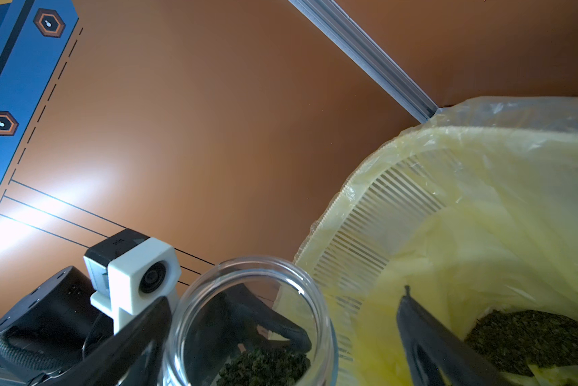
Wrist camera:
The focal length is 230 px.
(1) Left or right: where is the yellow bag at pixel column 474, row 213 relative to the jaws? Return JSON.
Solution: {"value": "right"}
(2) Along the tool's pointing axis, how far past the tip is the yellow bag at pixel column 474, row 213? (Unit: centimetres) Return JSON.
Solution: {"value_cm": 11.1}
